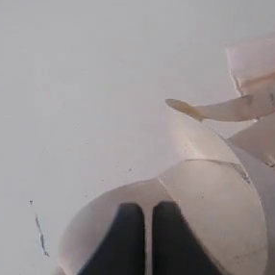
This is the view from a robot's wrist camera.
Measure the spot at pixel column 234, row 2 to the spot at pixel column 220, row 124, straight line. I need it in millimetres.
131 mm
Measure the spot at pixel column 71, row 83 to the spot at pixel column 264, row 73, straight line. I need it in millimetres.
148 mm
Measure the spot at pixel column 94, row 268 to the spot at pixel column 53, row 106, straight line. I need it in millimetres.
290 mm
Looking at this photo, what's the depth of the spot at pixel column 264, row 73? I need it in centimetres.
33.0 cm
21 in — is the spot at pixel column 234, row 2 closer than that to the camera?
Yes
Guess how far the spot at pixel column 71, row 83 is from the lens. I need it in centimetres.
37.5 cm
